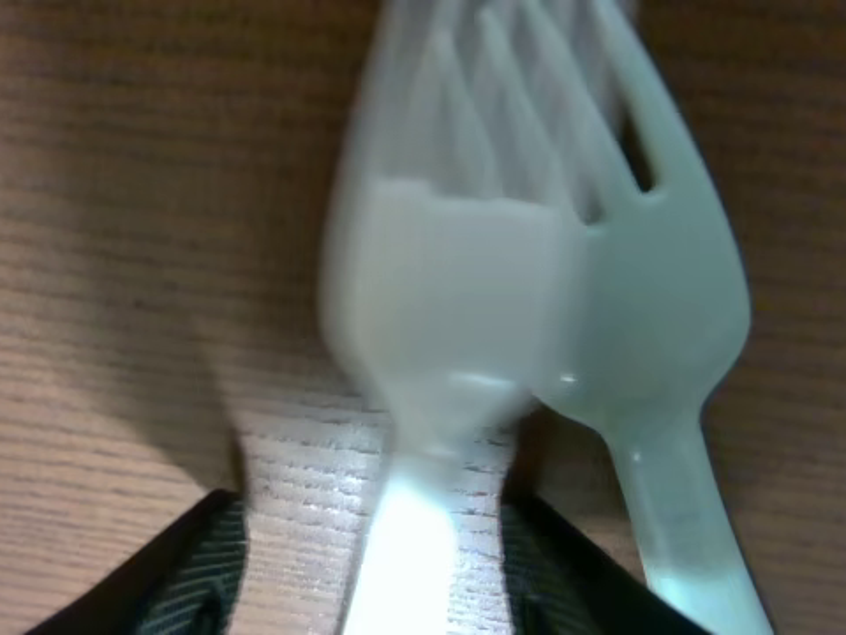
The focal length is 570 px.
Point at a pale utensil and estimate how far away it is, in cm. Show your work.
Pixel: (453, 244)
Endpoints: (321, 307), (568, 331)
Span in the image = sqrt((568 - 321)**2 + (331 - 307)**2) = 248 px
Actual span ~ 3.3 cm
Distance = focal length * actual span / span in the image = 570 * 3.3 / 248 = 7.6 cm
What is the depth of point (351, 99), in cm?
6.7
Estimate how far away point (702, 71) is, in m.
0.061
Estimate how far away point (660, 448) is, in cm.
8.1
